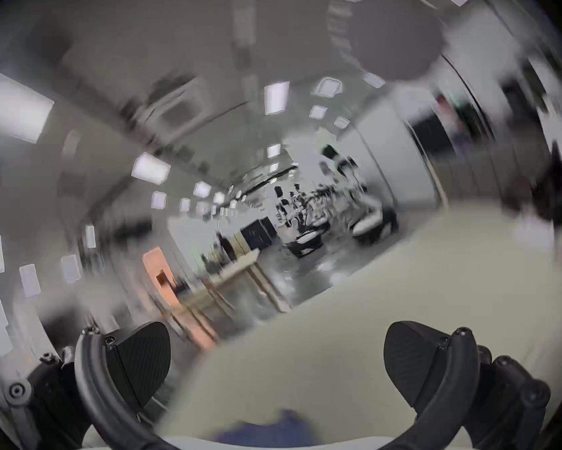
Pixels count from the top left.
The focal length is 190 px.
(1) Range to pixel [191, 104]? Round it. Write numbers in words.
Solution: two hundred forty-six centimetres
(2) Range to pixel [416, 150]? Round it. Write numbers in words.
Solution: two hundred sixteen centimetres
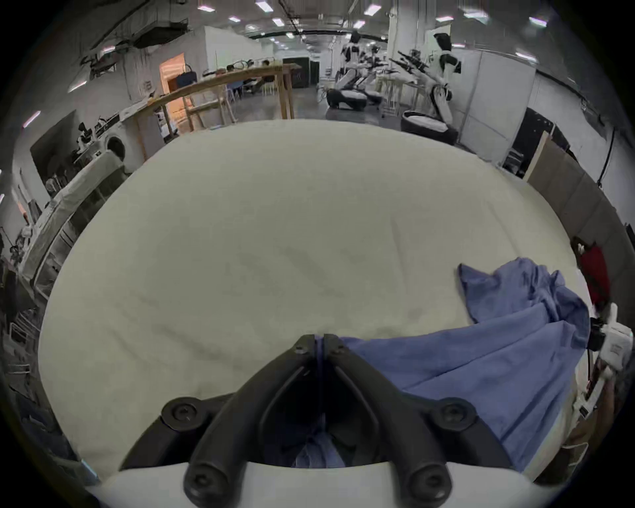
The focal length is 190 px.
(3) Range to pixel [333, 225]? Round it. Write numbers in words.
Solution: twenty-seven centimetres
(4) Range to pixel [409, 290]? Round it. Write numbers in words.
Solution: twenty-one centimetres
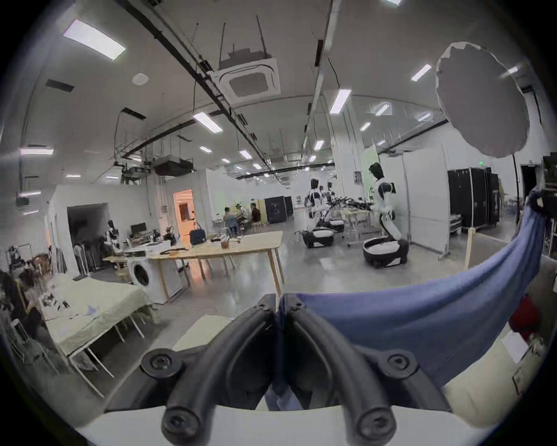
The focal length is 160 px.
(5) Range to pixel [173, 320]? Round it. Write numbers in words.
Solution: one hundred forty-nine centimetres
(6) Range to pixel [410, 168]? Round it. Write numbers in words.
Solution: two hundred twenty-seven centimetres
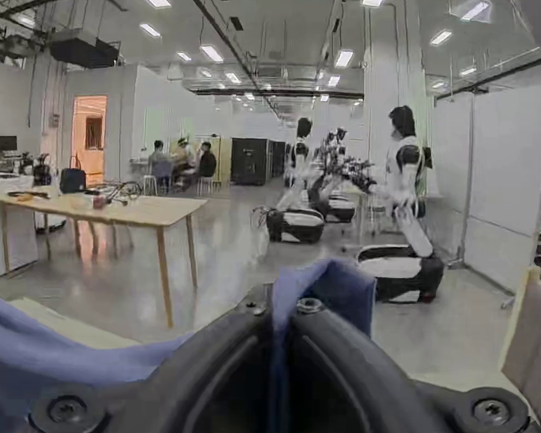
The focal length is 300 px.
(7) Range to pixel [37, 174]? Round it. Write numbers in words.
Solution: three hundred fourteen centimetres
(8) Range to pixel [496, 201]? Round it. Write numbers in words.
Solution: two hundred twenty-two centimetres
